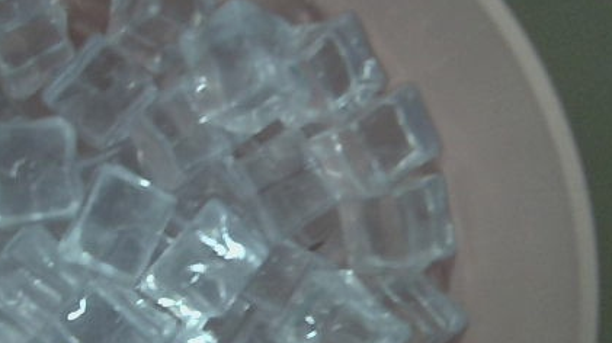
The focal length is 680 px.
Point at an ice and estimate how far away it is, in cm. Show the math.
Pixel: (34, 185)
Opposite edges: (22, 121), (36, 222)
Apparent span = √((36 − 22)² + (222 − 121)²) = 102 px
Actual span ≈ 2.5 cm
Distance = focal length × actual span ÷ apparent span = 680 × 2.5 ÷ 102 = 16.7 cm
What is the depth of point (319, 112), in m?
0.166
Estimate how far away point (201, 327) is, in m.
0.165
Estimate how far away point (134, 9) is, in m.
0.166
